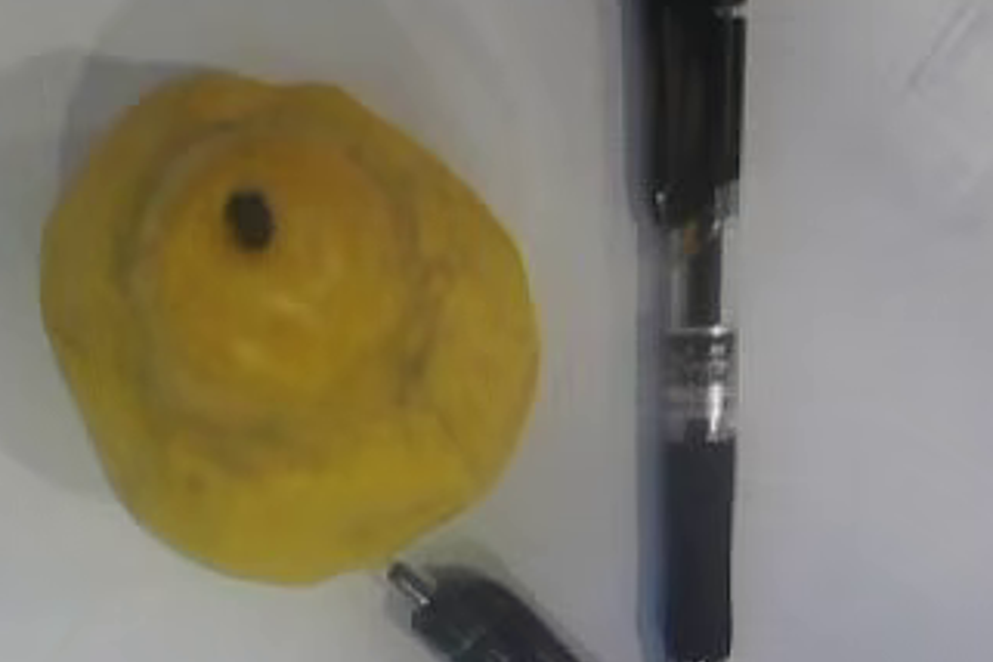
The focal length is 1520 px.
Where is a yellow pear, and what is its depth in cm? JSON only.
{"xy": [292, 317], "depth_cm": 17.0}
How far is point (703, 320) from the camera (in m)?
0.25
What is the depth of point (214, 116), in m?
0.20
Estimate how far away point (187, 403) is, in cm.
18.5
